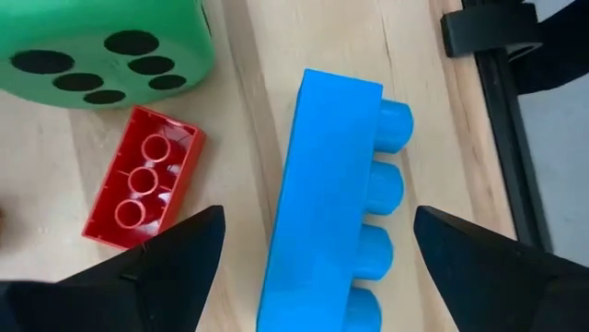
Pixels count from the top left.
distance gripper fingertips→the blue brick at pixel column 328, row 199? 2.8 cm
